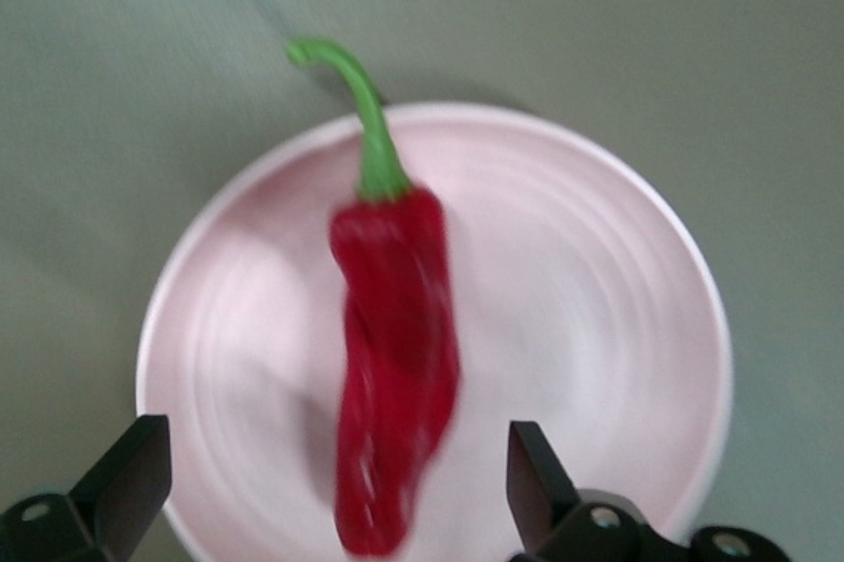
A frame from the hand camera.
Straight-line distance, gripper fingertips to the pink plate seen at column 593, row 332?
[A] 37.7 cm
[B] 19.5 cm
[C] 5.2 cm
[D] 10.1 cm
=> [D]
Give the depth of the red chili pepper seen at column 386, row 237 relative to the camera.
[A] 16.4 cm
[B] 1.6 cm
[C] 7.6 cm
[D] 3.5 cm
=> [A]
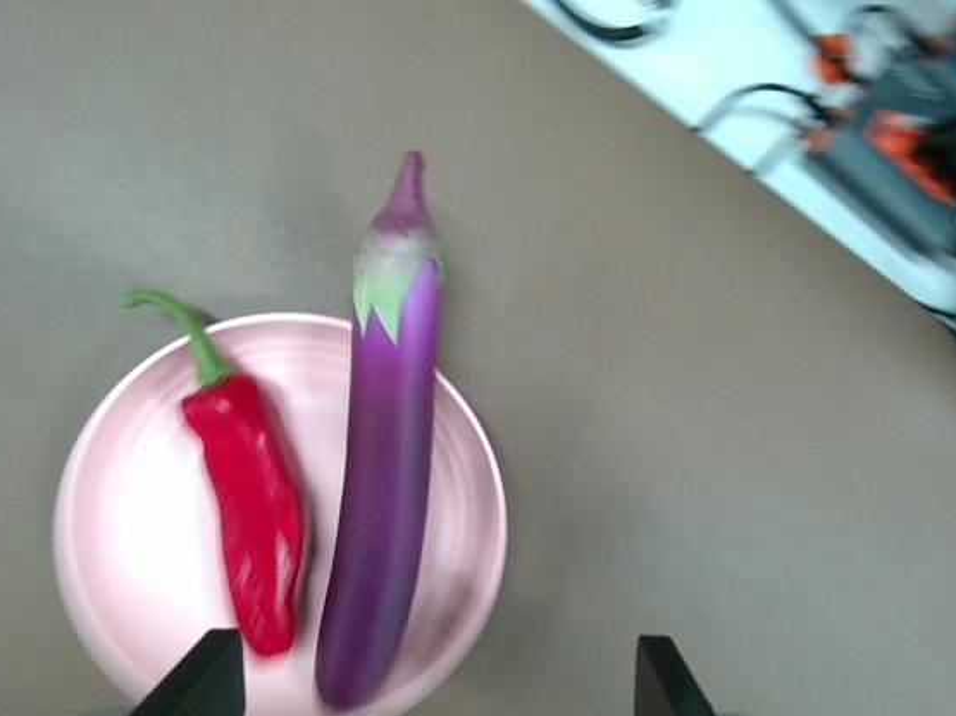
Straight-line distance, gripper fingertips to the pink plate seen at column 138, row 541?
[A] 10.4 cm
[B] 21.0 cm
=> [B]
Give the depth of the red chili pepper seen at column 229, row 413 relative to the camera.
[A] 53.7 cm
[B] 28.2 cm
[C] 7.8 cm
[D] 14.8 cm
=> [B]
